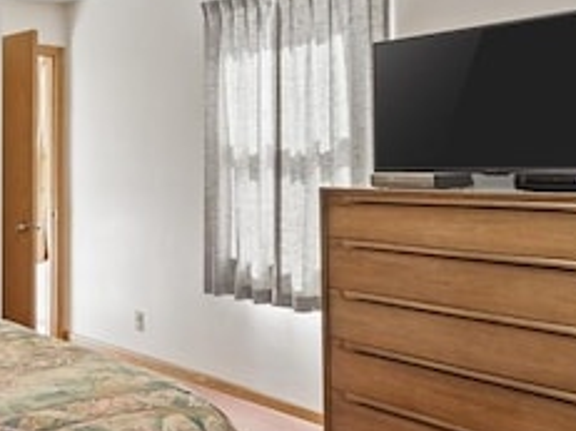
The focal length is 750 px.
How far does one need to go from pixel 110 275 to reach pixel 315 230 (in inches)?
75.1

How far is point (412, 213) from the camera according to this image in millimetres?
2799

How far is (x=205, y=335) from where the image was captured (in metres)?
4.47

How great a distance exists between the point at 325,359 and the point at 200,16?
2237 millimetres

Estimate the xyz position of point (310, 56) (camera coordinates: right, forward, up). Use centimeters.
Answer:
(8, 374, 78)

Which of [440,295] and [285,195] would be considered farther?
[285,195]

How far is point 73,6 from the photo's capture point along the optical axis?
205 inches

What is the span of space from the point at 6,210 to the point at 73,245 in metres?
1.08

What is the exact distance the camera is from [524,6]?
318cm

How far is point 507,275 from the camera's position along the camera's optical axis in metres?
2.58

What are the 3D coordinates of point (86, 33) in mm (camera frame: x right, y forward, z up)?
(-1433, 5113, 1300)

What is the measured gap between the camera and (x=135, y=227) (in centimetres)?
487

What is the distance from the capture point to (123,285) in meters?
4.99

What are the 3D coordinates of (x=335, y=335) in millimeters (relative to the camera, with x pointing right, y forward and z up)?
(152, 3040, -456)

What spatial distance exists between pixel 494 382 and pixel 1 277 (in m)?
2.65

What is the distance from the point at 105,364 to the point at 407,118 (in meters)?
1.70

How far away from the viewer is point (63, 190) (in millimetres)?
5328

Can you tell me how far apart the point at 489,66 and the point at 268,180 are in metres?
1.40

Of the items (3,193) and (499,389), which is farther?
(3,193)

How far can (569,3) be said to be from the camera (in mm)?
3074
